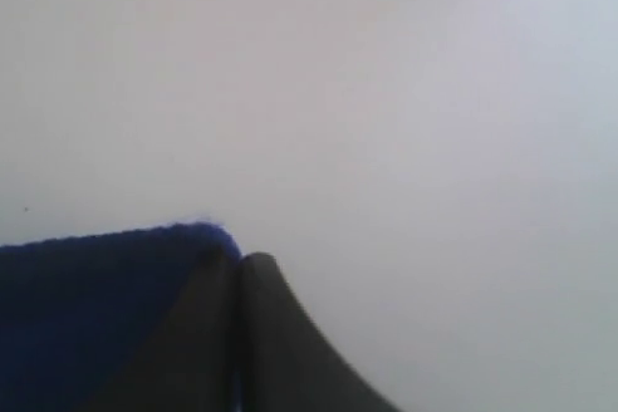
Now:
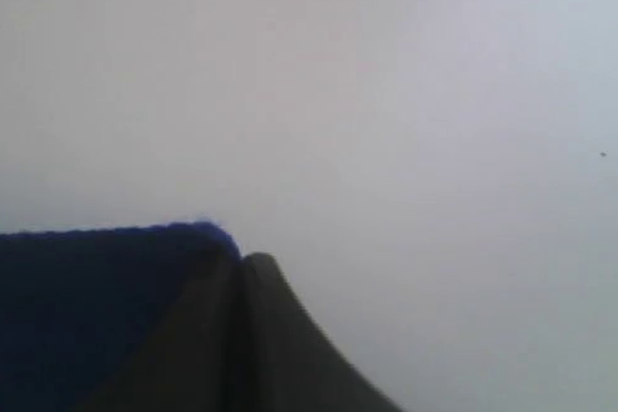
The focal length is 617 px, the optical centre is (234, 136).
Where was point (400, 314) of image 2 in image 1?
[475, 227]
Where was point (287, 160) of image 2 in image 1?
[385, 105]
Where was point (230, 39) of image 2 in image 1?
[337, 5]
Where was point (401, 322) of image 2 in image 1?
[476, 233]
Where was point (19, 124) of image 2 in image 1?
[172, 66]
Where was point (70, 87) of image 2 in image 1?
[210, 38]
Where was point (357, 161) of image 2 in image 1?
[442, 109]
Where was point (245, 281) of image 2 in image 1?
on the gripper
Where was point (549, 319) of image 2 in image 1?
[594, 238]
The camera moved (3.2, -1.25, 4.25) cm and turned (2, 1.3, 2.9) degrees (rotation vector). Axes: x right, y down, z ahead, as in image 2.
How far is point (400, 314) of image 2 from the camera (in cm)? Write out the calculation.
Same point in image 1: (475, 227)
Lens distortion: small
Without the rotation = (475, 227) rotated by (-2, -1.3, -2.9) degrees = (465, 236)
Shift in y = 236 - 314 = -78 px
Pixels from centre = 236 - 136 = 100 px
Depth = (focal length * move down - pixels from centre * move ahead) / shift = (617 * (-1.25) - 100 * 4.25) / (-78) = (-771.25 - 425) / (-78) = -1196.25 / (-78) = 15.3 cm
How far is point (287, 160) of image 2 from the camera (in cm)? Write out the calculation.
Same point in image 1: (385, 105)
Lens distortion: small
Without the rotation = (385, 105) rotated by (-2, -1.3, -2.9) degrees = (369, 119)
Shift in x = 369 - 287 = 82 px
Pixels from centre = 369 - 234 = 135 px
Depth = (focal length * move right - pixels from centre * move ahead) / shift = (617 * 3.2 - 135 * 4.25) / 82 = (1974.4 - 573.75) / 82 = 1400.65 / 82 = 17.1 cm
